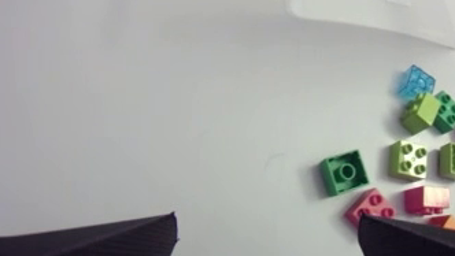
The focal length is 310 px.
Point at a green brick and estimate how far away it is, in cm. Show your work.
Position in the image: (341, 169)
Edges: (337, 156), (348, 190)
Size in pixels = √((348 - 337)² + (190 - 156)²) = 36 px
True size ≈ 3.1 cm
Depth = focal length × true size / size in pixels = 310 × 3.1 / 36 = 26.7 cm
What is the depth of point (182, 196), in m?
0.25
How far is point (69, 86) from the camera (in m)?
0.26
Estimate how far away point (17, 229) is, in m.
0.21
